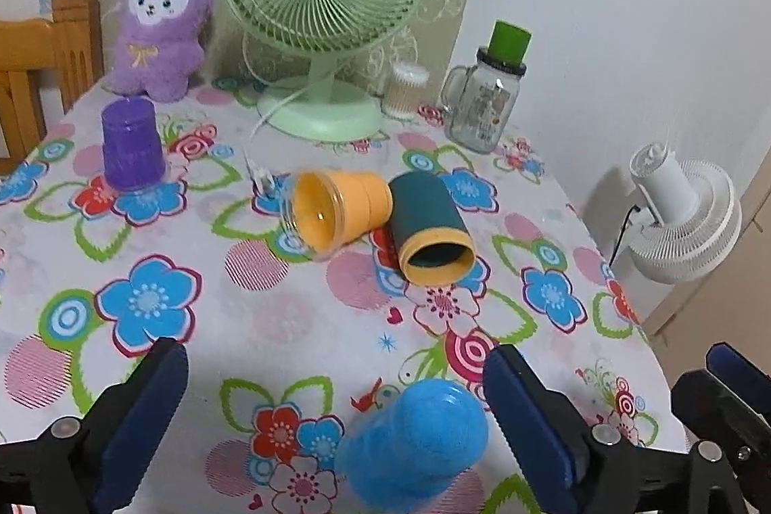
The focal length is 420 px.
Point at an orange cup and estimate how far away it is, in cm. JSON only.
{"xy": [318, 210], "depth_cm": 37.7}
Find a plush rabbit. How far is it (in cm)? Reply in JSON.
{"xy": [167, 3], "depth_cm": 46.0}
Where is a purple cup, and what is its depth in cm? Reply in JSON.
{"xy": [133, 158], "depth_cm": 35.7}
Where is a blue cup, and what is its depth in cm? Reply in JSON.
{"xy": [415, 445], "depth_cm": 17.1}
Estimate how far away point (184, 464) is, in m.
0.21
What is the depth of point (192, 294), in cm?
31.0
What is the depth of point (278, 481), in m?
0.22
